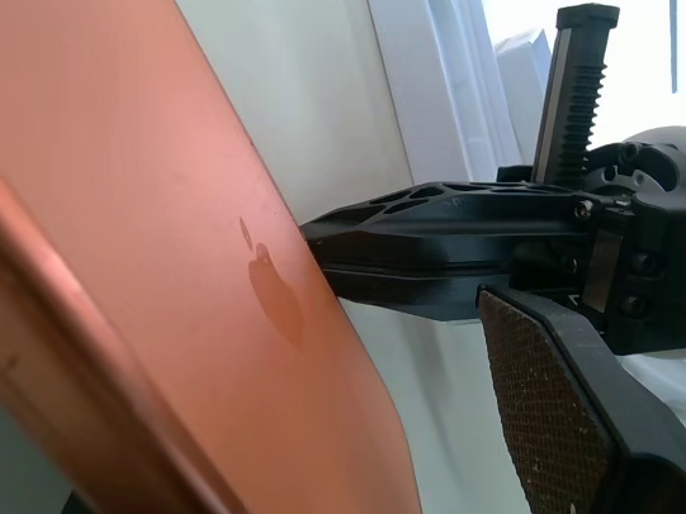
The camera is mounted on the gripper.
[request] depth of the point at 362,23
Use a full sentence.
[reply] Looking through the camera, the point at 362,23 is about 207 mm away.
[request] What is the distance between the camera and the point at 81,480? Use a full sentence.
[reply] From where the picture was taken, the point at 81,480 is about 49 mm away.
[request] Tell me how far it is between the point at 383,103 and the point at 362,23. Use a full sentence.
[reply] The real-world distance between the point at 383,103 and the point at 362,23 is approximately 34 mm.
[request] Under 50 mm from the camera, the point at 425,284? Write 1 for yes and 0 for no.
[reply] 0
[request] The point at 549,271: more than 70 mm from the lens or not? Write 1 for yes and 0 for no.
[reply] 1
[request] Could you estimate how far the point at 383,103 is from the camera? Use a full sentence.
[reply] Along the camera's viewing axis, the point at 383,103 is 210 mm out.
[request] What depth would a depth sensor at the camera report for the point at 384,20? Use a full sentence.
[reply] Seen from the camera, the point at 384,20 lies at a depth of 213 mm.
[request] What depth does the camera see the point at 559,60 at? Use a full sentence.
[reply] Looking through the camera, the point at 559,60 is about 139 mm away.
